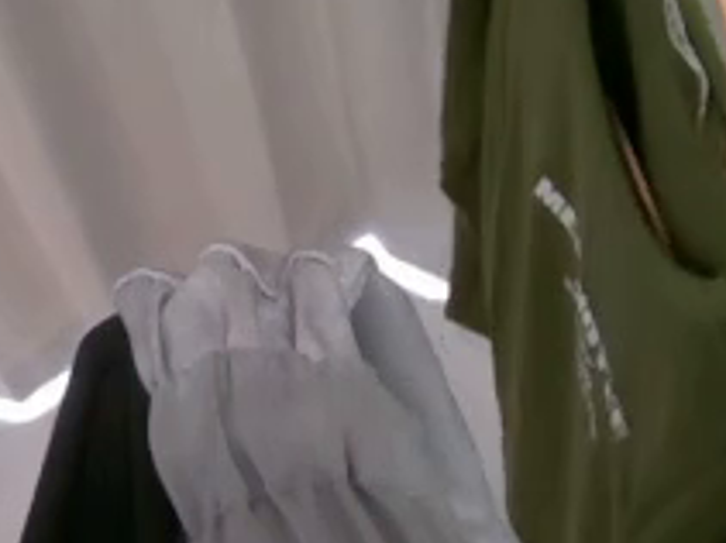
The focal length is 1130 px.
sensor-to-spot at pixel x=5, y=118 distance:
1.16 m
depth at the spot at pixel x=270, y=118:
1.31 m
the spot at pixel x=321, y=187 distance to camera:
1.44 m
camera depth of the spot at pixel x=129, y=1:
1.13 m
